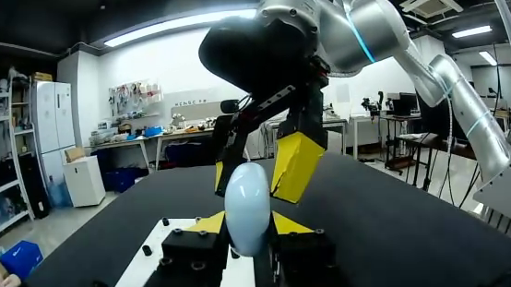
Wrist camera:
1 centimetre of clearance, enough for the earbud case? Answer: No.
What's the camera's distance to the earbud case? Write numbers in words. Answer: Ten centimetres.
